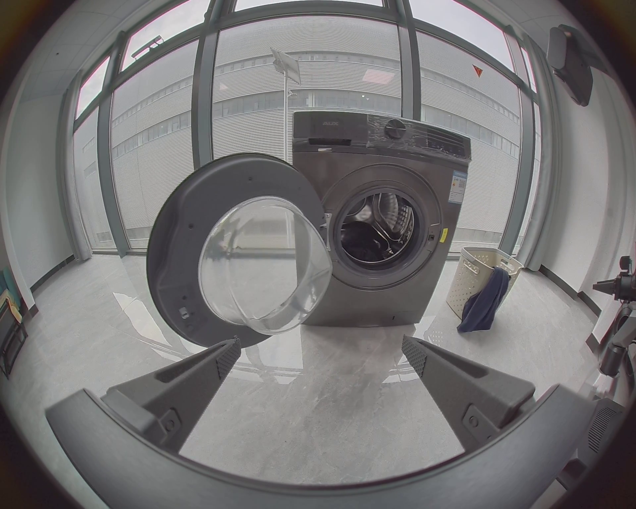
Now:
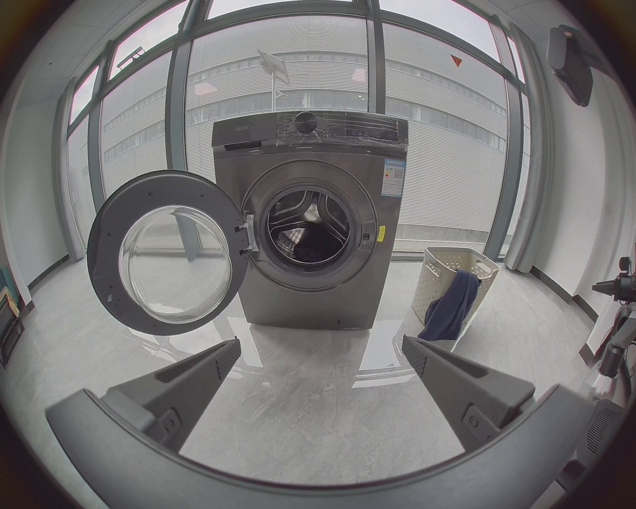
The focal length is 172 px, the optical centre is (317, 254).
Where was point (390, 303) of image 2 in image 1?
hidden
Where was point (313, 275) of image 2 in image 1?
[380, 274]
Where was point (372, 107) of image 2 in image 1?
[408, 113]
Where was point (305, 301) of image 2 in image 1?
[367, 299]
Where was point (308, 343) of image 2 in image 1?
[365, 340]
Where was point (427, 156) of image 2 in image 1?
hidden
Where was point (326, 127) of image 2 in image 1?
[412, 137]
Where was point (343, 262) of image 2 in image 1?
[409, 261]
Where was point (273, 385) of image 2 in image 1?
[343, 385]
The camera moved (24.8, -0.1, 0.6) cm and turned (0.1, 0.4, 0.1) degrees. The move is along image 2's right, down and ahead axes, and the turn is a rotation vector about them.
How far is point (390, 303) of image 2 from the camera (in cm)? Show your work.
In image 1: hidden, so can't triangulate
Depth by eye: about 92.8 cm
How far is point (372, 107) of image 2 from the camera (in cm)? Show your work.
In image 1: (408, 113)
Lens distortion: too large to triangulate
Depth by eye: about 86.0 cm
